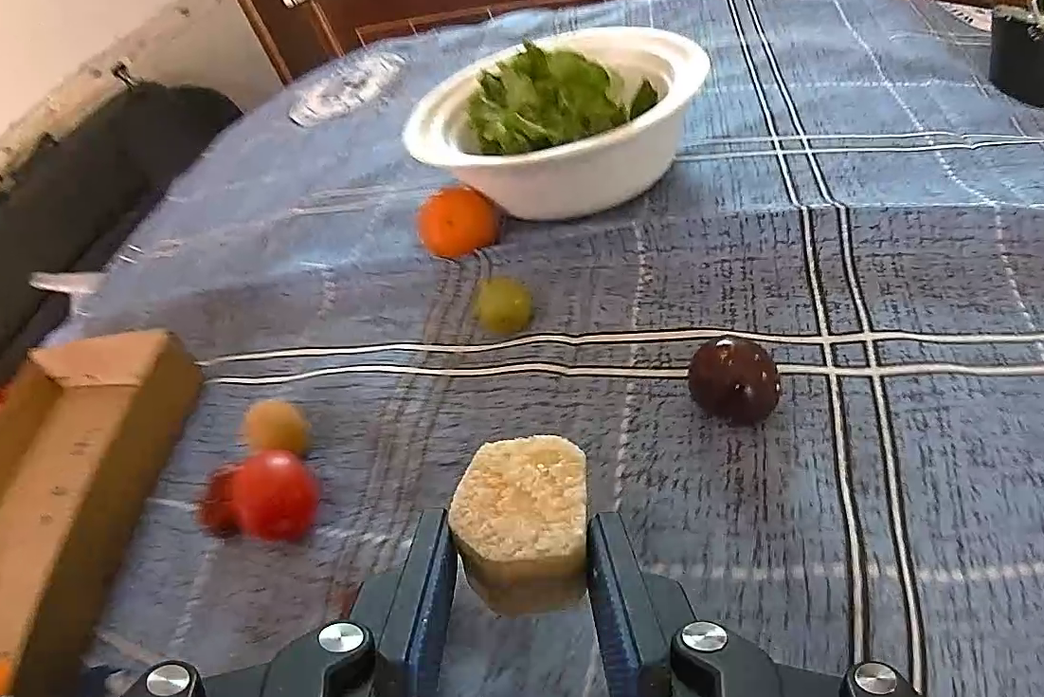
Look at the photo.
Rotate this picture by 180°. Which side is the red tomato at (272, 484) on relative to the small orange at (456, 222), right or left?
Right
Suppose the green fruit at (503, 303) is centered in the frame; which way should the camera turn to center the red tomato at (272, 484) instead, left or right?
Left
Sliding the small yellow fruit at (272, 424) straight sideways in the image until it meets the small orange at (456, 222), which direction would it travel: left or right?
Right
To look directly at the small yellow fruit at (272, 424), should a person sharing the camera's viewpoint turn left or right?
Left
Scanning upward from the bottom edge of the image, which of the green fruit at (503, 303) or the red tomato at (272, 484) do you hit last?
The green fruit
